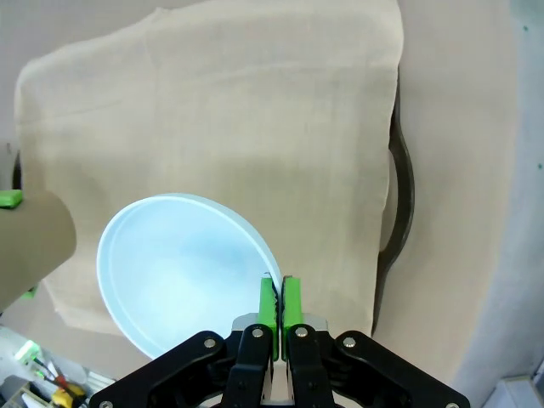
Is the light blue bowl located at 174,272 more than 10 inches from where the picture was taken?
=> nope
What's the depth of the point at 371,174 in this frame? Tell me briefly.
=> Close to 9.2 inches.
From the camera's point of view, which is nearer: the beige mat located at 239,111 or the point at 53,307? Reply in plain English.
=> The beige mat located at 239,111, by the look of it.
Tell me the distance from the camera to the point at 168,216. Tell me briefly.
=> 6.3 inches.
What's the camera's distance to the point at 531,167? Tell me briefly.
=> The depth is 38.7 inches.
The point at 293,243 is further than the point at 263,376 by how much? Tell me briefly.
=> Depth difference is 7.1 inches.
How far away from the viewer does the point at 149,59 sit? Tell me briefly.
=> The depth is 9.1 inches.
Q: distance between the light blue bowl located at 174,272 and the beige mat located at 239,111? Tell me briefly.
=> Estimated: 5.4 inches.
